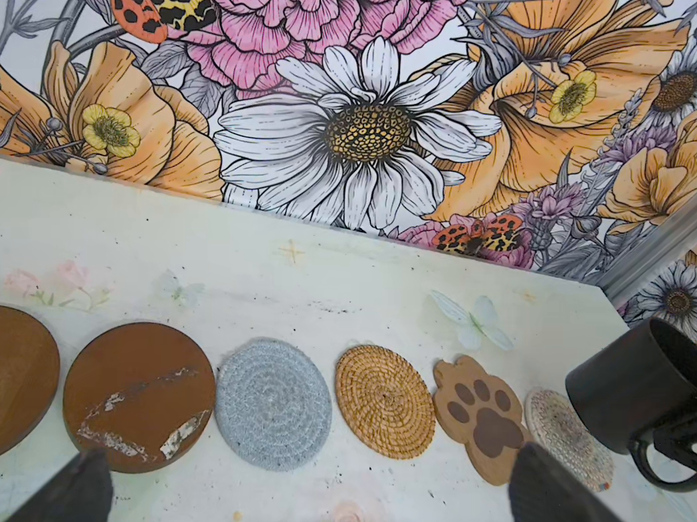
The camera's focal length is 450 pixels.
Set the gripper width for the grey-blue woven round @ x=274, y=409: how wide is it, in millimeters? Roughly 101 mm
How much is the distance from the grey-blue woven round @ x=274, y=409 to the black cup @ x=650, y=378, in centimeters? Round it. Roughly 32 cm
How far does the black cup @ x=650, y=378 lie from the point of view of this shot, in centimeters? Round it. Roughly 38 cm
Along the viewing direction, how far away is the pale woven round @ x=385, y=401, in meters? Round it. Roughly 0.43 m
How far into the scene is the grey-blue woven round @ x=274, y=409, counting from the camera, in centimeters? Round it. Roughly 37 cm
